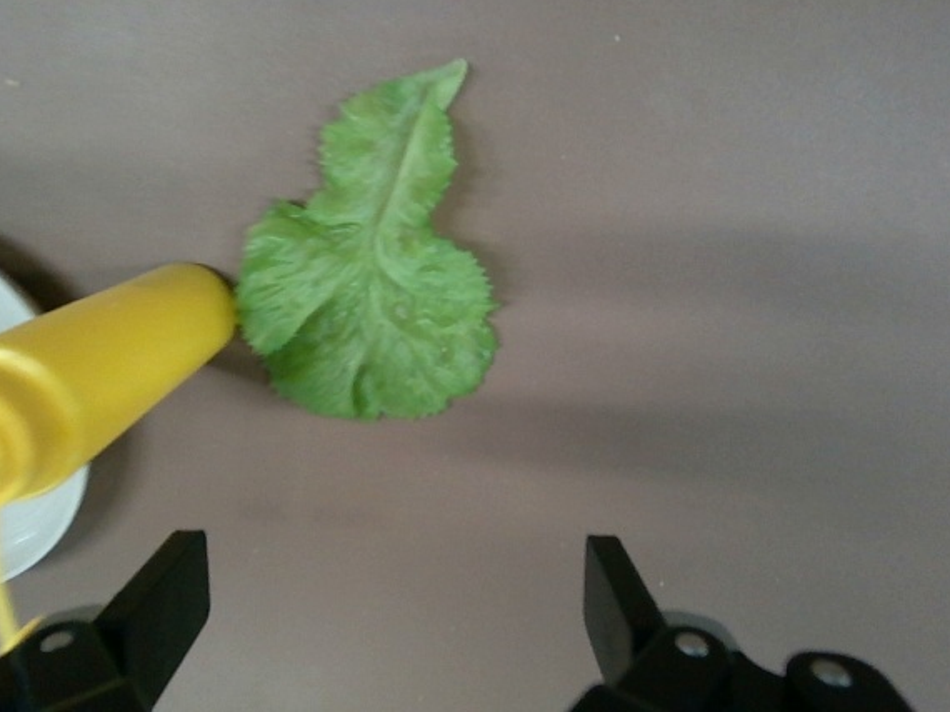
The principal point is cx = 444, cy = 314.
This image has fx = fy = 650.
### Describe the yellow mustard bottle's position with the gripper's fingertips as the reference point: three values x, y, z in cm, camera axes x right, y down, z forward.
(-10.1, -3.5, 0.1)

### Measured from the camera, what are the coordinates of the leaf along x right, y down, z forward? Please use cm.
(-3.6, -0.3, 29.4)

